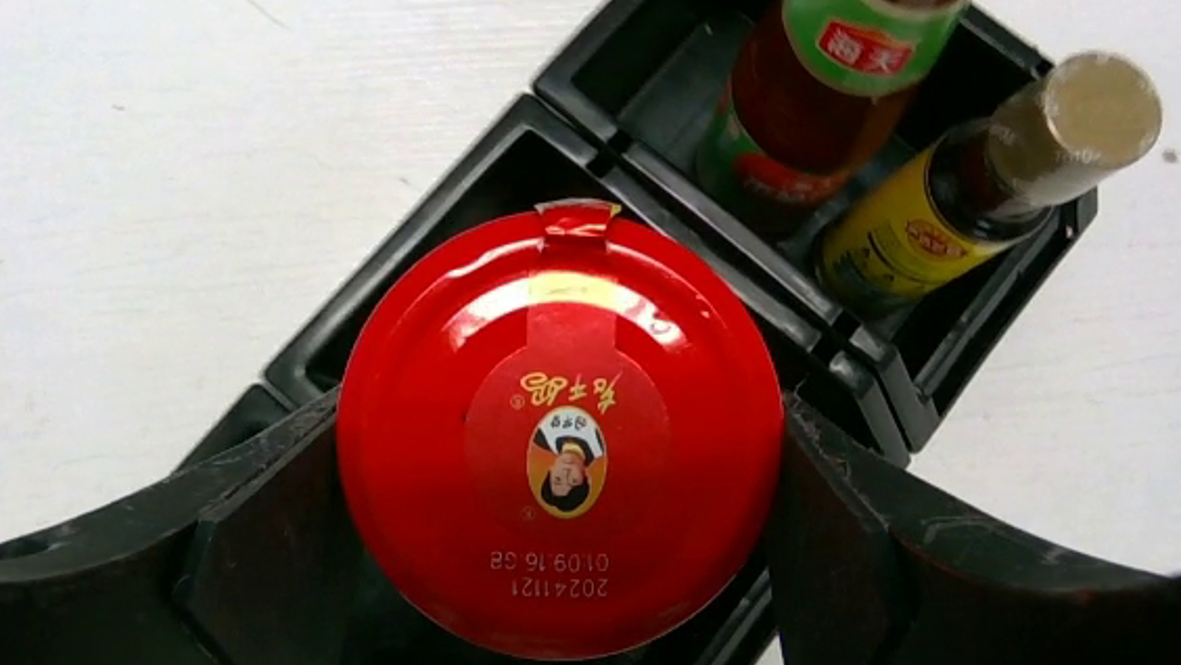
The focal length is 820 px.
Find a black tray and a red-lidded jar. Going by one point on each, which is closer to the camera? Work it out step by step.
Black tray: at (638, 82), depth ~ 32.8 cm
Red-lidded jar: at (563, 408), depth ~ 11.5 cm
Comparison: 11.5 < 32.8
Closer to the camera: red-lidded jar
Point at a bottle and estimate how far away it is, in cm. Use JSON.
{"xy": [824, 78], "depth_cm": 20.6}
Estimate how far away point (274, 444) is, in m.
0.110
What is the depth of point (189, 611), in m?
0.080
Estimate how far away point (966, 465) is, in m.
0.321
